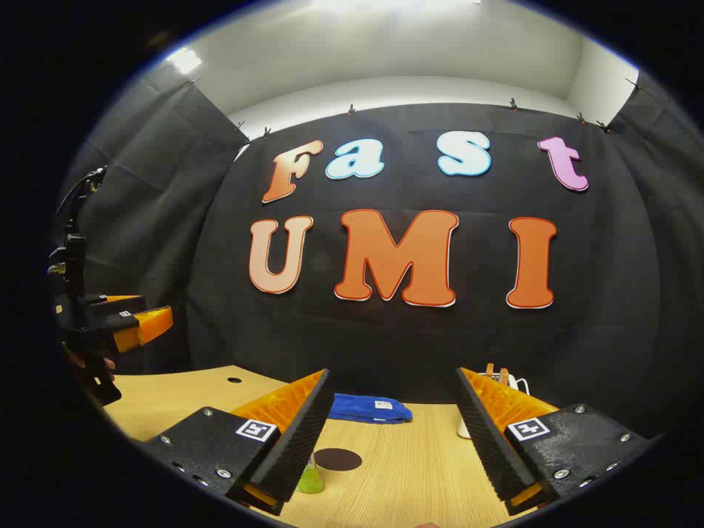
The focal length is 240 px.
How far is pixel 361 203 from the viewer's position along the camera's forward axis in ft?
2.494

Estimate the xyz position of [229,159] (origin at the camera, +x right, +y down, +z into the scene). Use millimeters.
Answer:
(-849, -779, 1272)

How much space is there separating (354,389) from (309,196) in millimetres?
781

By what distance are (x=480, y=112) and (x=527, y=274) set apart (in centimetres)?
86.0

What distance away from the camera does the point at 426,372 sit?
0.559 m

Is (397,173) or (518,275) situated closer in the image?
(518,275)

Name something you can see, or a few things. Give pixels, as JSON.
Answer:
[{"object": "dark coaster", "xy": [336, 459]}]

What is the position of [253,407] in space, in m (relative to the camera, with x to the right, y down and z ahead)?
(-0.053, 0.078, 0.088)

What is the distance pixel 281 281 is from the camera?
2.578 feet

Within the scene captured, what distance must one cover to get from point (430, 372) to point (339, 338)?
0.286 meters

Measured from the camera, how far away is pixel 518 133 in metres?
0.634

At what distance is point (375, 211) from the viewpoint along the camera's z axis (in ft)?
2.368

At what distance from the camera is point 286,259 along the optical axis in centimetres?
80.2

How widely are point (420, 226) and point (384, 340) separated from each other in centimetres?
38.7

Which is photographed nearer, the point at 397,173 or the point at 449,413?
the point at 449,413

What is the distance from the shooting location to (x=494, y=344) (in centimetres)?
50.3

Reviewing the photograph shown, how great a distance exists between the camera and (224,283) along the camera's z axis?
2.964ft

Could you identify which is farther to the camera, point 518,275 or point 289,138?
point 289,138
